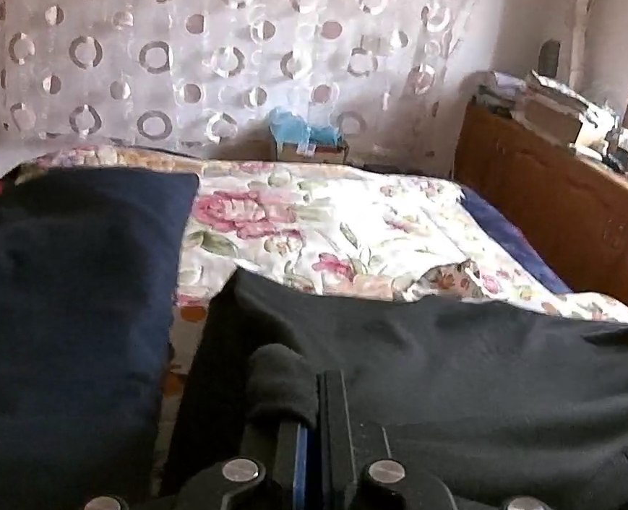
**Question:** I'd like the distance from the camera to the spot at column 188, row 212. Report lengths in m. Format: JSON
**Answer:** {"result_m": 0.30}

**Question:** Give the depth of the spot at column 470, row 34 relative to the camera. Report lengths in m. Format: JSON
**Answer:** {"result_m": 1.87}

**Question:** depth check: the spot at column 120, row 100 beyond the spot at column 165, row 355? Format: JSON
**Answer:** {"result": true}

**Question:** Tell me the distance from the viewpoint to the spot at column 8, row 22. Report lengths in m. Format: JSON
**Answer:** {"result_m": 1.36}

